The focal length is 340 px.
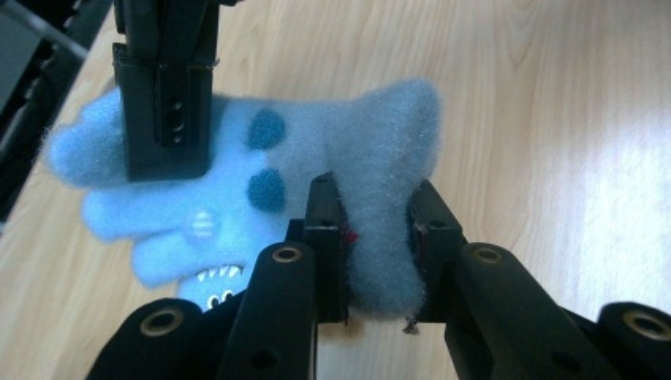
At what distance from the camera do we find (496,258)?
0.071 meters

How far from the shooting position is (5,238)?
358 mm

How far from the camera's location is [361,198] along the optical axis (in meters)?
0.084

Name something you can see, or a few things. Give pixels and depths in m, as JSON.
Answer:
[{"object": "blue plush monster", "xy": [238, 182], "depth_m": 0.102}]

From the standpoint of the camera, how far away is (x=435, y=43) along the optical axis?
24.6cm

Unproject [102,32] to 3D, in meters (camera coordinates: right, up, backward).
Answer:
(-0.293, 0.198, -0.428)

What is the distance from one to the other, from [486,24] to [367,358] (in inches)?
9.08

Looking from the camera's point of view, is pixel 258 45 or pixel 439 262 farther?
pixel 258 45

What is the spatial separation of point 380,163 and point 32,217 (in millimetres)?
423

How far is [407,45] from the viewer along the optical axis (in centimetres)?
25.4

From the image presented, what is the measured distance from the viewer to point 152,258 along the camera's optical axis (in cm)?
11.7

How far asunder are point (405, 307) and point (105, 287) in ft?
0.977

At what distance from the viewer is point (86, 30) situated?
1693 millimetres

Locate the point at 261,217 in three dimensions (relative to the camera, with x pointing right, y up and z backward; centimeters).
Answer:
(-2.2, -0.8, -10.1)

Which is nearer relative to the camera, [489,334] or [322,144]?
[489,334]

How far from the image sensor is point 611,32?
20.5 centimetres

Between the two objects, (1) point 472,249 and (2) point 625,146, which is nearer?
(1) point 472,249

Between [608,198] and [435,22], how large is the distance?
163mm
